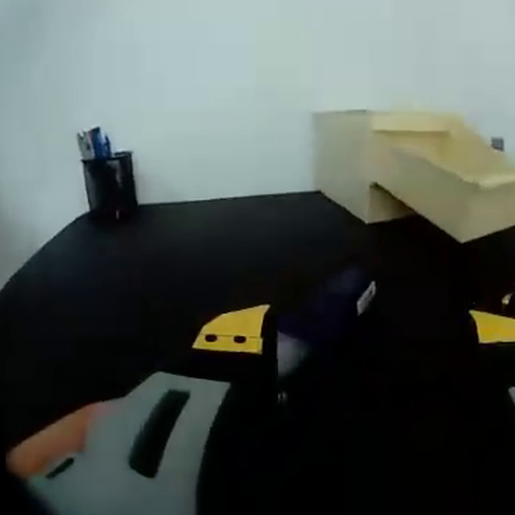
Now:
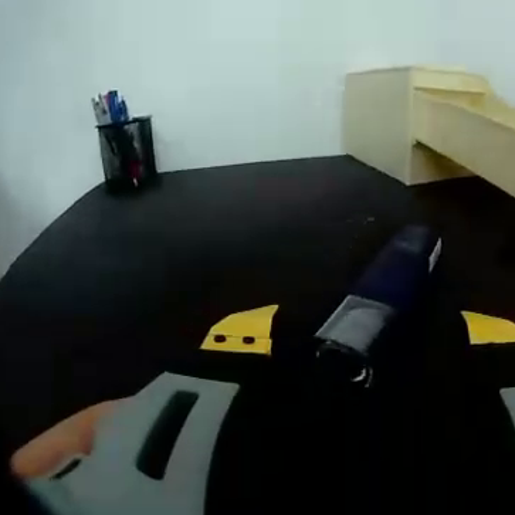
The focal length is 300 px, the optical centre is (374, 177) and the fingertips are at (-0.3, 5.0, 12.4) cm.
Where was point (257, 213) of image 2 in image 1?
[225, 249]
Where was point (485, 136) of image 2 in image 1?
[431, 181]
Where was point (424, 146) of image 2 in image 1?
[381, 188]
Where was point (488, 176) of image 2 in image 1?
[434, 219]
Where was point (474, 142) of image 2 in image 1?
[422, 186]
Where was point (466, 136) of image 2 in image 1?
[415, 180]
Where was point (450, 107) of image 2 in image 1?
[402, 151]
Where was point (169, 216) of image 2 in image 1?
[149, 246]
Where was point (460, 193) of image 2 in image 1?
[420, 230]
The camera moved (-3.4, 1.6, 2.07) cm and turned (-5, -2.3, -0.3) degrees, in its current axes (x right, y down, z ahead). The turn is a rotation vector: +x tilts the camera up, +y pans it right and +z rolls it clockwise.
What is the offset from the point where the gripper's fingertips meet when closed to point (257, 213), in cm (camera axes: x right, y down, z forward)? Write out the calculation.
Same point in image 1: (225, 249)
Lens distortion: too large to triangulate
Depth: about 27.8 cm
Right of the camera: about -11.5 cm
Down from the camera: about 3.5 cm
Offset = (right, down, depth) - fingertips = (-11.5, 3.5, 27.8) - (-0.3, 5.0, 12.4) = (-11.2, -1.5, 15.4) cm
If I closed now, would that point be between the fingertips? no
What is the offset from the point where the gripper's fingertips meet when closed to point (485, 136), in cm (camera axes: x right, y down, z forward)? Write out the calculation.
Same point in image 1: (431, 181)
Lens distortion: too large to triangulate
Depth: about 25.1 cm
Right of the camera: about 9.9 cm
Down from the camera: about -3.6 cm
Offset = (right, down, depth) - fingertips = (9.9, -3.6, 25.1) - (-0.3, 5.0, 12.4) = (10.2, -8.6, 12.7) cm
If I closed now, would that point be between the fingertips? no
